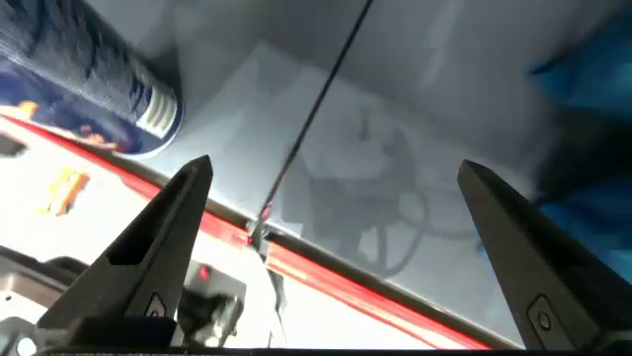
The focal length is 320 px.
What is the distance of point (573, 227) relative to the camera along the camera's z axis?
18.8 centimetres

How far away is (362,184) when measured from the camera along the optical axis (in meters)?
0.231

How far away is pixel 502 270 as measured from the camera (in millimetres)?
97

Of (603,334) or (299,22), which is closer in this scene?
(603,334)

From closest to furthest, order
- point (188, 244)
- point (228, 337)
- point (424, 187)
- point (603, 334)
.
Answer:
point (603, 334) < point (188, 244) < point (424, 187) < point (228, 337)

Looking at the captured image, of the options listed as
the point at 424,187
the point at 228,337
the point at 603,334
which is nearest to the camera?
the point at 603,334

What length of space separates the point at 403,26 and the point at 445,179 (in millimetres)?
122

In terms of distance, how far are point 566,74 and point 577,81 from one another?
16mm

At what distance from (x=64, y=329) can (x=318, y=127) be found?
7.66 inches

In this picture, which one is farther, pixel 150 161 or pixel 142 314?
pixel 150 161

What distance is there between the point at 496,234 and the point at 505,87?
0.186m

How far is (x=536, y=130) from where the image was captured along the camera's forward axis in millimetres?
236

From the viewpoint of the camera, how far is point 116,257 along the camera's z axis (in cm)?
7.9

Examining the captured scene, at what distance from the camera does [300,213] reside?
0.229m

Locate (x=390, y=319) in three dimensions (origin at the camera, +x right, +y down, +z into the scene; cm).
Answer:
(5.5, 10.4, 23.5)

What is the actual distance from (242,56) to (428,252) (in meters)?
0.197

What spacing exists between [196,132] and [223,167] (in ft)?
0.112

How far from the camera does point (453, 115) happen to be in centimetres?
23.8

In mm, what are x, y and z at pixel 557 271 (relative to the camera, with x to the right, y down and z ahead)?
(56, 22, 75)

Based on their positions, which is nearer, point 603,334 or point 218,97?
point 603,334

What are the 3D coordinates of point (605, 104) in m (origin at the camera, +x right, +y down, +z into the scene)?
(0.176, -0.044, 0.194)

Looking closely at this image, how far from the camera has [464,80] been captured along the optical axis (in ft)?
0.792

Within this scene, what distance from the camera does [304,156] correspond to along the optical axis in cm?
23.4
